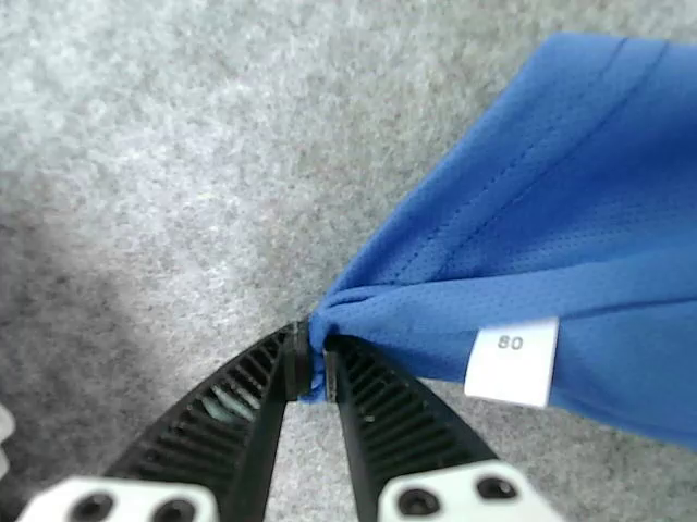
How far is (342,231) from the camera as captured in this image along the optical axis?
11.5 cm

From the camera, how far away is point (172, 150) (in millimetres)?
112

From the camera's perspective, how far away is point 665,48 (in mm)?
91

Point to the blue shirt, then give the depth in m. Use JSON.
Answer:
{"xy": [524, 250], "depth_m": 0.108}

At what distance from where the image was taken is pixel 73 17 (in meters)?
0.11

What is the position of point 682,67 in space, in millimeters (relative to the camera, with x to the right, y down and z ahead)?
(64, -35, 91)

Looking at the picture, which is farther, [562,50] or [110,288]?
[110,288]

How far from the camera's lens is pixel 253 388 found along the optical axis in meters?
0.10

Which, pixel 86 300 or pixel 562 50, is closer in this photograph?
pixel 562 50

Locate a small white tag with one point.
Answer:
(511, 362)

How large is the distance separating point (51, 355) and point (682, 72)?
6.06 inches

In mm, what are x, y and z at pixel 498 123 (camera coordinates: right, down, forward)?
(32, -27, 99)

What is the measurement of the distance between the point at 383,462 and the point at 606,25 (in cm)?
9.5

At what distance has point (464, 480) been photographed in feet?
0.25

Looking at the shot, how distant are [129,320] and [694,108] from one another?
0.13 meters

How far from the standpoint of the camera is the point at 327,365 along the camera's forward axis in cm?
11.6

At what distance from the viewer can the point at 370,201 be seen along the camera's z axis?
113 millimetres

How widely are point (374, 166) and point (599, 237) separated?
0.05 m
